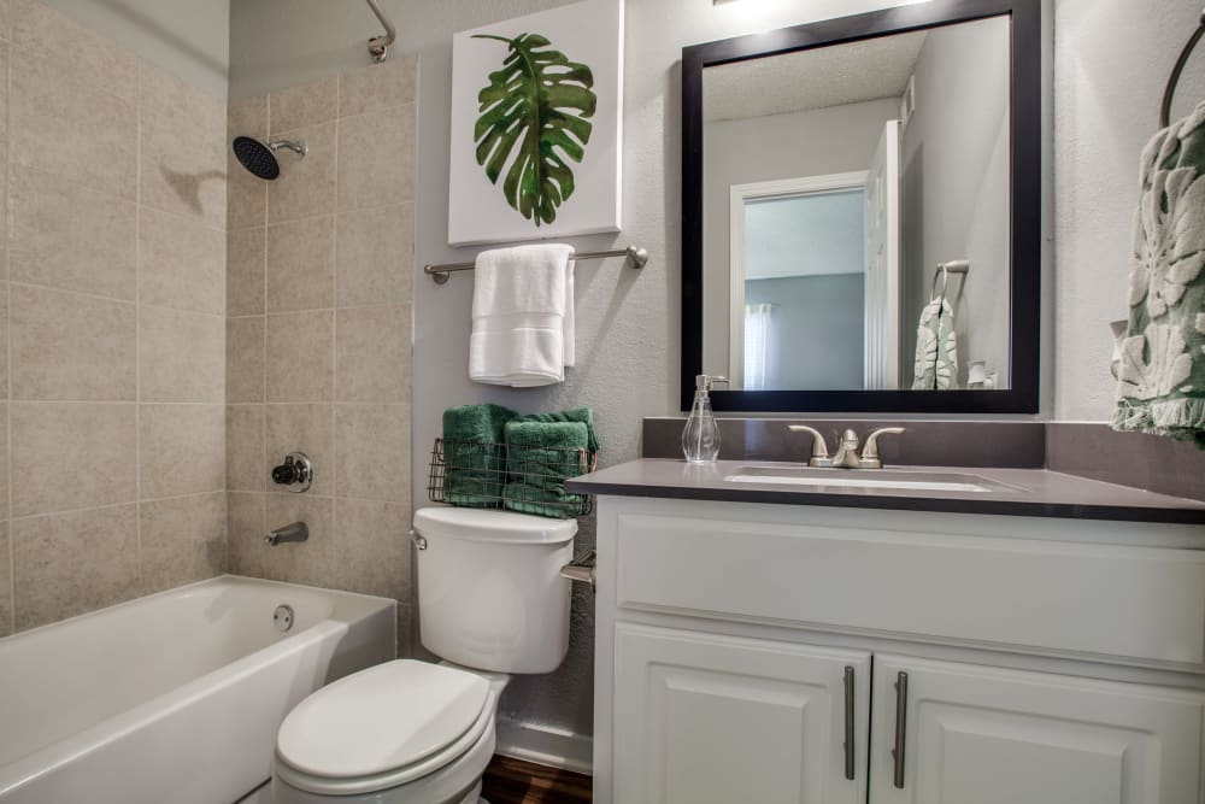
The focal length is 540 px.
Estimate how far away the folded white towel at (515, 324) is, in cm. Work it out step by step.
Edges: (521, 245), (521, 387)
True size ≈ 37.2 cm
Size in the image = 387 - 245 = 142 px
Distance from the camera = focal length · true size / size in the image = 540 · 37.2 / 142 = 141.5 cm
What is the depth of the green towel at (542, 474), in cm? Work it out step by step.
Edges: (548, 420), (548, 517)
True size ≈ 23.1 cm
Size in the image = 517 - 420 = 97 px
Distance from the camera = focal length · true size / size in the image = 540 · 23.1 / 97 = 128.6 cm
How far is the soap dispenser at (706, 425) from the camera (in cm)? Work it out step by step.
Edges: (709, 375), (697, 463)
True size ≈ 21.1 cm
Size in the image = √((709 - 697)² + (463 - 375)²) = 89 px
Distance from the camera = focal length · true size / size in the image = 540 · 21.1 / 89 = 128.0 cm
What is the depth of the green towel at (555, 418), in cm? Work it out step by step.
Edges: (522, 415), (598, 451)
True size ≈ 21.7 cm
Size in the image = √((598 - 522)² + (451 - 415)²) = 84 px
Distance from the camera = focal length · true size / size in the image = 540 · 21.7 / 84 = 139.5 cm
